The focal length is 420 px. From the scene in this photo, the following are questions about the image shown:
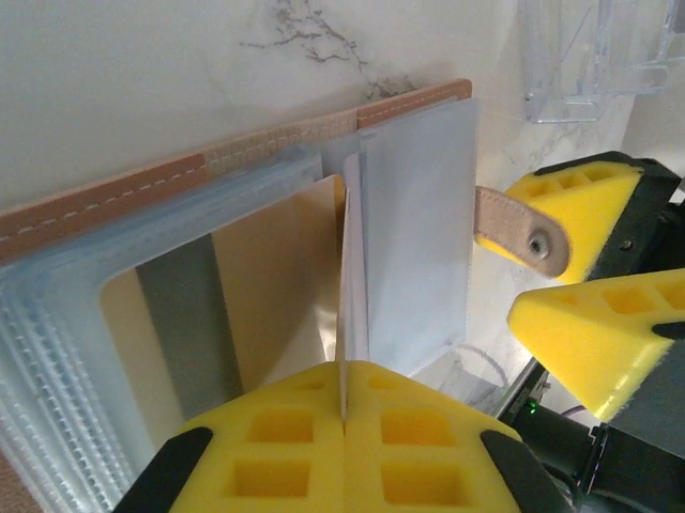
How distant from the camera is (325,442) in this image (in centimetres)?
6.1

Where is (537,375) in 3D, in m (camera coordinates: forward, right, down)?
(0.448, 0.212, 0.130)

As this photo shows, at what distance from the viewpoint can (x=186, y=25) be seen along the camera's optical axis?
2.81 inches

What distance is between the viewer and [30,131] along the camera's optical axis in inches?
2.31

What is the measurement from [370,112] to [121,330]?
0.08 metres

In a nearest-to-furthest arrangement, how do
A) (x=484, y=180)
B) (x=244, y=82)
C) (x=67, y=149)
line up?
(x=67, y=149), (x=244, y=82), (x=484, y=180)

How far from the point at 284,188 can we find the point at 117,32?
3.6cm

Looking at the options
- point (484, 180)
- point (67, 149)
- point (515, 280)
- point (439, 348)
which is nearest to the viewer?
point (67, 149)

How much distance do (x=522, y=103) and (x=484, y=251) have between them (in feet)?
0.25

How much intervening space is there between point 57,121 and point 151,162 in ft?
0.05

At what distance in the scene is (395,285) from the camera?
12.9 centimetres

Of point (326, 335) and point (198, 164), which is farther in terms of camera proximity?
point (326, 335)

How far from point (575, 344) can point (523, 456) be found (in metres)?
0.07

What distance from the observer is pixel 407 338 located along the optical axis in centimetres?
14.3

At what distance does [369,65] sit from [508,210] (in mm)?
76

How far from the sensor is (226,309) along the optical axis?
75 mm

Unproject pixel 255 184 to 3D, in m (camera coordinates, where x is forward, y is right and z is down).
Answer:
(0.074, -0.015, -0.012)

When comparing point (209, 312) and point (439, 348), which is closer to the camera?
point (209, 312)

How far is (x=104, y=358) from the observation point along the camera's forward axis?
61 mm

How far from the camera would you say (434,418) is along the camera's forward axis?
69 mm

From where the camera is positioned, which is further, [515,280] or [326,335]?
[515,280]

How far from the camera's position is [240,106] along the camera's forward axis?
0.08 metres

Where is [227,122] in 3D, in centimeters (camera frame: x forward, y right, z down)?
(8.3, -2.3, -2.6)
